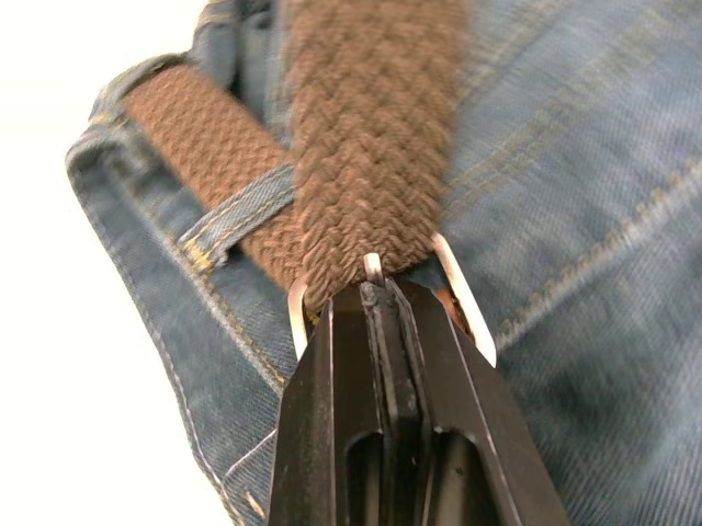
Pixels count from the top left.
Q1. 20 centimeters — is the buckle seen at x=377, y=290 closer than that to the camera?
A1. Yes

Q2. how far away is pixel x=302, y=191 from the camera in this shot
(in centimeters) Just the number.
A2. 8.5

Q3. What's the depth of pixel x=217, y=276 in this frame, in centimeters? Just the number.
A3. 11.7

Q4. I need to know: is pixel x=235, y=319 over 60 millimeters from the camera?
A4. Yes

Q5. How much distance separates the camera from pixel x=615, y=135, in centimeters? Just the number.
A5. 9.3

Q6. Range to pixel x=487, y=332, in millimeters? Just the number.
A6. 85

